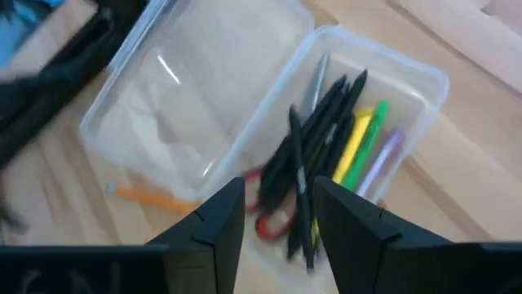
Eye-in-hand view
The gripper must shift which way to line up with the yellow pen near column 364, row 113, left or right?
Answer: right
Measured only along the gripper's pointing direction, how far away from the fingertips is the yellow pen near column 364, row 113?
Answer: 142 mm
